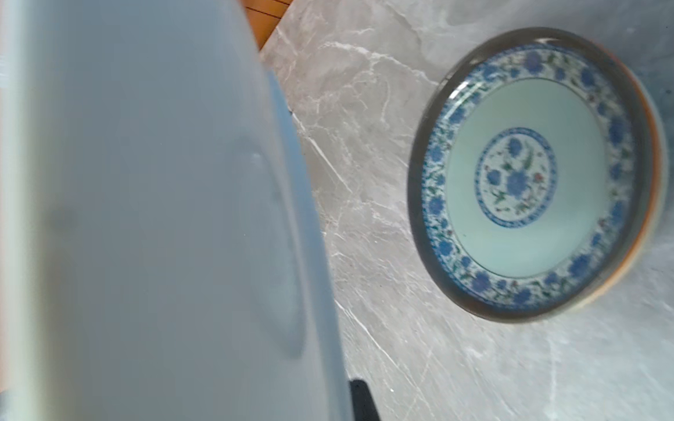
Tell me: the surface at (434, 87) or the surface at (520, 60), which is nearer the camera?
the surface at (520, 60)
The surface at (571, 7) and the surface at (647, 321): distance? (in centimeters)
16.7 centimetres
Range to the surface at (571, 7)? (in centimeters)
22.7 centimetres
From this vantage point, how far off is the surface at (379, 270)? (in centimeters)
38.1 centimetres
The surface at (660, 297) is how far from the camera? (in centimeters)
19.1 centimetres
